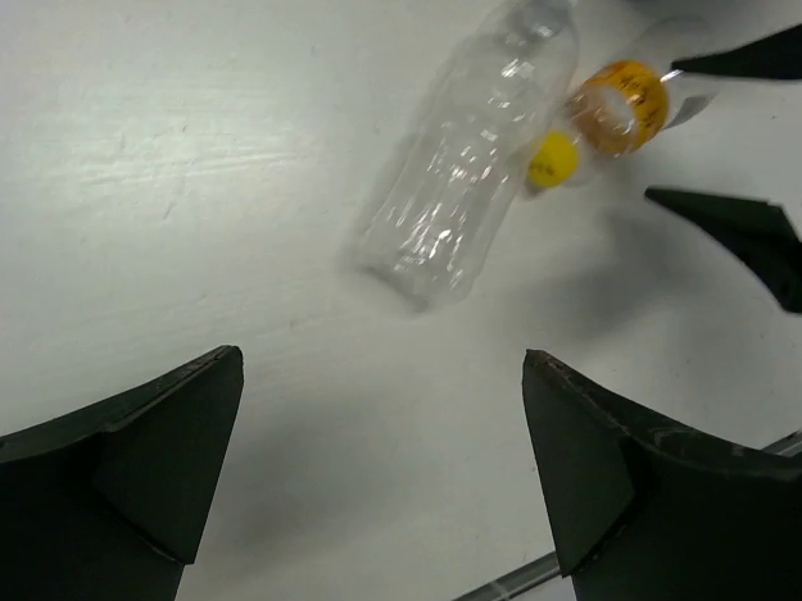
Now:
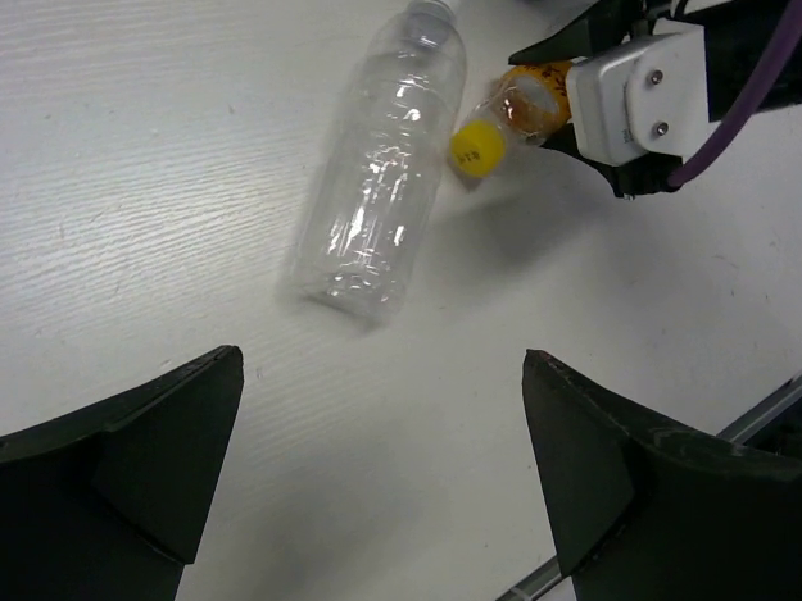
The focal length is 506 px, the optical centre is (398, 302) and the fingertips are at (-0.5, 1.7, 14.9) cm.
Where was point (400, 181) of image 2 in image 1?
[478, 171]
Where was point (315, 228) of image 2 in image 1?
[383, 199]
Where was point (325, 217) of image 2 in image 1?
[397, 190]
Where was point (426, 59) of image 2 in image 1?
[534, 49]
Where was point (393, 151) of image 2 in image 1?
[477, 139]
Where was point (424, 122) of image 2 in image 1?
[515, 114]
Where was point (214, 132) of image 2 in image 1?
[296, 72]
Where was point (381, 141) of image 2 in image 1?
[467, 126]
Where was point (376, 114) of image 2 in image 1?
[469, 97]
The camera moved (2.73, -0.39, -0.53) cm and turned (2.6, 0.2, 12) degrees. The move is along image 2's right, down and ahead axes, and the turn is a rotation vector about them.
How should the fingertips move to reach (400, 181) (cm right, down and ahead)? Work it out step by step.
Match in image 1: (478, 171)
Lens distortion: small
Corrected for the turn = (478, 171) rotated by (-2.6, -0.2, -12) degrees = (449, 182)
Shift in x = 449 - 400 = 49 px
Pixels from centre = 449 - 398 = 51 px
Depth = (focal length * move right - pixels from centre * move ahead) / shift = (506 * 2.73 - 51 * (-0.53)) / 49 = (1381.38 - (-27.03)) / 49 = 1408.41 / 49 = 28.7 cm
Right of the camera = (x - centre x) * depth / focal length = (400 - 398) * 28.7 / 506 = 0.1 cm
Down from the camera = (y - centre y) * depth / focal length = (181 - 302) * 28.7 / 506 = -6.9 cm
Offset = (right, down, depth) - fingertips = (0.1, -6.9, 28.7) - (-0.5, 1.7, 14.9) = (0.6, -8.6, 13.8) cm
Between the fingers? no
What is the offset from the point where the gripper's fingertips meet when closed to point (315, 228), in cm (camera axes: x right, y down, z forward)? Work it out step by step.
Match in image 1: (383, 199)
Lens distortion: small
Corrected for the turn = (383, 199) rotated by (-2.6, -0.2, -12) degrees = (363, 228)
Shift in x = 363 - 315 = 48 px
Pixels from centre = 363 - 398 = -35 px
Depth = (focal length * move right - pixels from centre * move ahead) / shift = (506 * 2.73 - (-35) * (-0.53)) / 48 = (1381.38 - 18.55) / 48 = 1362.83 / 48 = 28.4 cm
Right of the camera = (x - centre x) * depth / focal length = (315 - 398) * 28.4 / 506 = -4.7 cm
Down from the camera = (y - centre y) * depth / focal length = (228 - 302) * 28.4 / 506 = -4.2 cm
Offset = (right, down, depth) - fingertips = (-4.7, -4.2, 28.4) - (-0.5, 1.7, 14.9) = (-4.2, -5.9, 13.5) cm
Between the fingers? no
